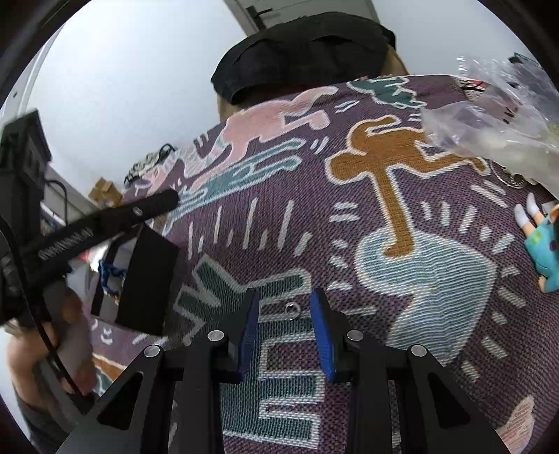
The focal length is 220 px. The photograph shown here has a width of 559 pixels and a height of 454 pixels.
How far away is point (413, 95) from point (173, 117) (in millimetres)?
1760

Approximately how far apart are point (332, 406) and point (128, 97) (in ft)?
6.738

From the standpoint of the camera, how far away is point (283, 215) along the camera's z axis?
203 millimetres

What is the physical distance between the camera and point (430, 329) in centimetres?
10.4

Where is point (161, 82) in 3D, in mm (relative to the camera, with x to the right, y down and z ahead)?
(-907, -1183, 1087)

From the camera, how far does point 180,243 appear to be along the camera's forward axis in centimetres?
25.4

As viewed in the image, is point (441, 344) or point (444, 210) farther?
point (444, 210)

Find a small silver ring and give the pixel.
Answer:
(292,309)

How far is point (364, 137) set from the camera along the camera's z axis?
0.214 m

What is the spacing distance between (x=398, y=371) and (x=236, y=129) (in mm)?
386

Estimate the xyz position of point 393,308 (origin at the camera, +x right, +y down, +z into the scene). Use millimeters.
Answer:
(73, 45, 123)

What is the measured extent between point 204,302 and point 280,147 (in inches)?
8.31

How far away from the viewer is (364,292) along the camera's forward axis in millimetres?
138

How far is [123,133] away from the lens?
1.362 metres

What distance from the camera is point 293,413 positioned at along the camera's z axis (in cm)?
11.0

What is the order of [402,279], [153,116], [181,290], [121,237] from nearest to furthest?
[402,279], [181,290], [121,237], [153,116]

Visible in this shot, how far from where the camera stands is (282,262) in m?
0.178

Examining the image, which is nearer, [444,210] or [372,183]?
[444,210]
